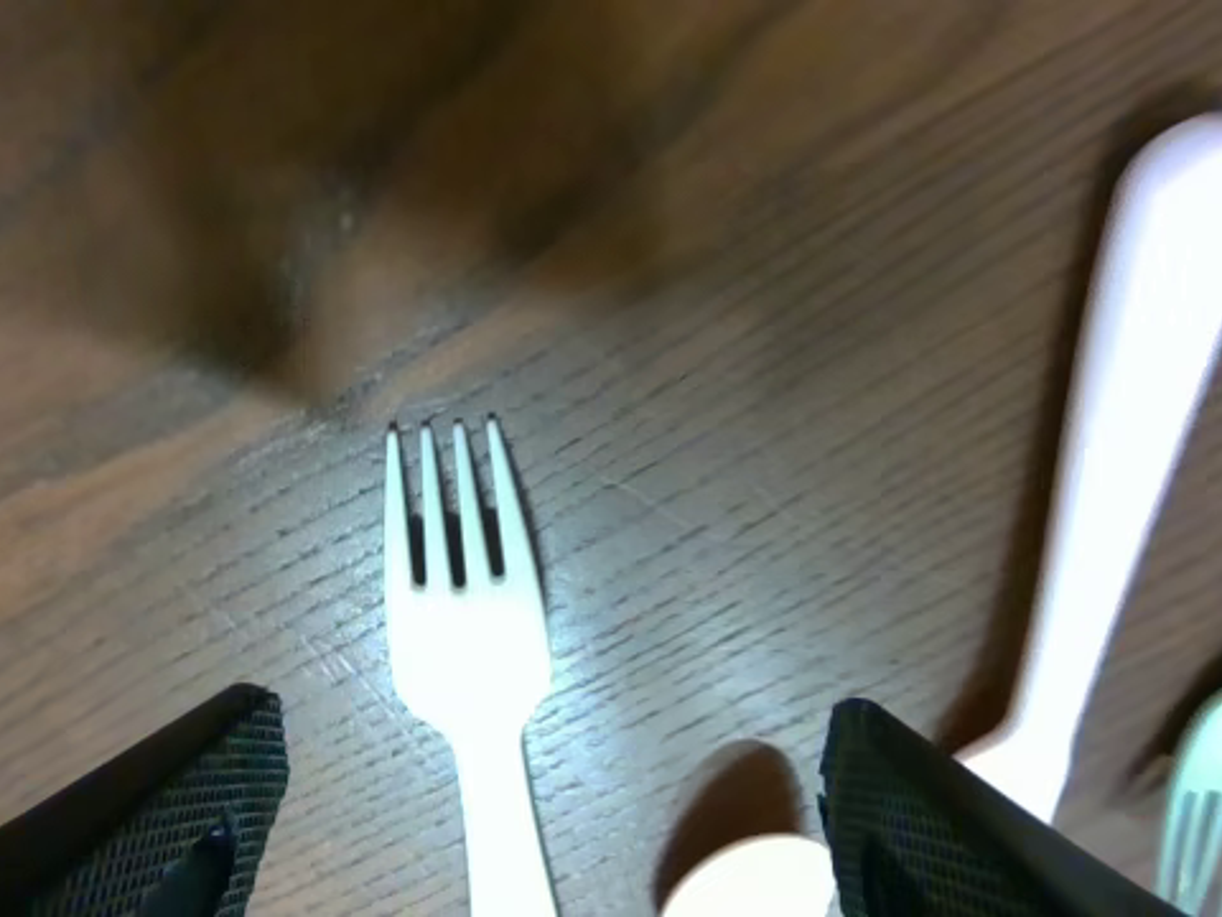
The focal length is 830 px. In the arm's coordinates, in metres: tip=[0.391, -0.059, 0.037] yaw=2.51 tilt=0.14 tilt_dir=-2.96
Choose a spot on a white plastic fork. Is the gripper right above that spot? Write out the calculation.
White plastic fork: at (467, 625)
Where the gripper would land: (522, 572)
Gap right in the picture ≈ -0.009 m
Gap up in the picture ≈ -0.010 m
Picture right, in the arm's axes = (cos(yaw), sin(yaw)) = (cos(2.51), sin(2.51)) = (-0.807, 0.590)
Picture up, in the arm's axes = (-sin(yaw), cos(yaw)) = (-0.590, -0.807)
Move = gap right × picture right + gap up × picture up = -0.009 × (-0.807, 0.590) + (-0.010) × (-0.590, -0.807) = (0.013, 0.003) m
New position = tip + move = (0.391, -0.059) + (0.013, 0.003) = (0.404, -0.056) m
Distance to move = √(0.013² + 0.003²) = 0.013 m
Lined up (within 0.02 m)? 0.013 < 0.02, so yes
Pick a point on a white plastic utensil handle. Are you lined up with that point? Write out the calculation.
White plastic utensil handle: at (1129, 459)
Where the gripper would land: (522, 572)
Gap right in the picture ≈ 0.102 m
Gap up in the picture ≈ 0.019 m
Picture right, in the arm's axes = (cos(yaw), sin(yaw)) = (cos(2.51), sin(2.51)) = (-0.807, 0.590)
Picture up, in the arm's axes = (-sin(yaw), cos(yaw)) = (-0.590, -0.807)
Move = gap right × picture right + gap up × picture up = 0.102 × (-0.807, 0.590) + 0.019 × (-0.590, -0.807) = (-0.094, 0.045) m
New position = tip + move = (0.391, -0.059) + (-0.094, 0.045) = (0.297, -0.014) m
Distance to move = √((-0.094)² + 0.045²) = 0.104 m
Lined up (within 0.02 m)? 0.104 ≥ 0.02, so no
